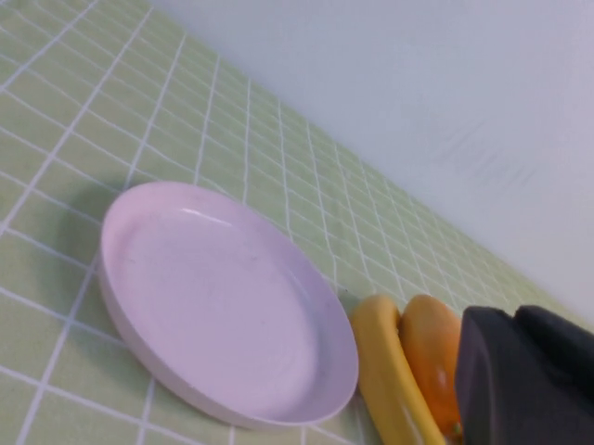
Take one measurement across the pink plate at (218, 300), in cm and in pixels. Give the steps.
Physical size ≈ 17.5 cm
Opposite edges: (110, 207), (338, 412)
Apparent size = √((338 - 110)² + (412 - 207)²) = 307 px
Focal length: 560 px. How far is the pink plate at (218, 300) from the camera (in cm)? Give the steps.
Distance from the camera = focal length · physical size / apparent size = 560 · 17.5 / 307 = 31.9 cm
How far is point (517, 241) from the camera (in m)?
0.888
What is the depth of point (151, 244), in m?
0.349
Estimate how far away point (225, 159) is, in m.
0.513
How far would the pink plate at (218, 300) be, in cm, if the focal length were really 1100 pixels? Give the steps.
Distance from the camera = focal length · physical size / apparent size = 1100 · 17.5 / 307 = 62.7 cm
